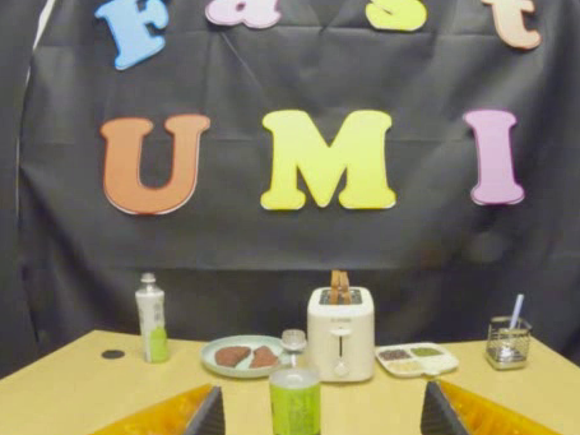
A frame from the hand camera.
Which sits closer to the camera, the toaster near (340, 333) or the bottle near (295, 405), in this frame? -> The bottle
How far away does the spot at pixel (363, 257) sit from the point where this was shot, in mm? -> ~1016 mm
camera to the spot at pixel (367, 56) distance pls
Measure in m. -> ~1.075 m
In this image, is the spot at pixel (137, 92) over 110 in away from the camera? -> Nope
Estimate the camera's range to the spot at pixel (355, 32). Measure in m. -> ~1.077 m
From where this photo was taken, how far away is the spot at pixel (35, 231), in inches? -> ~39.9 in
